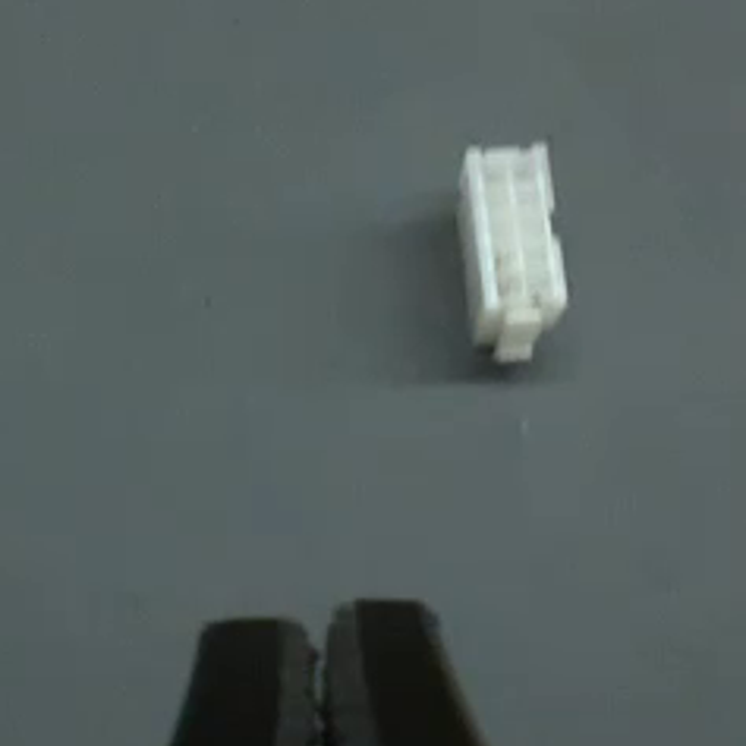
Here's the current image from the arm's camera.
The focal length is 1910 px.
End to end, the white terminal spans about three centimetres.
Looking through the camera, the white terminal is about twenty-seven centimetres away.
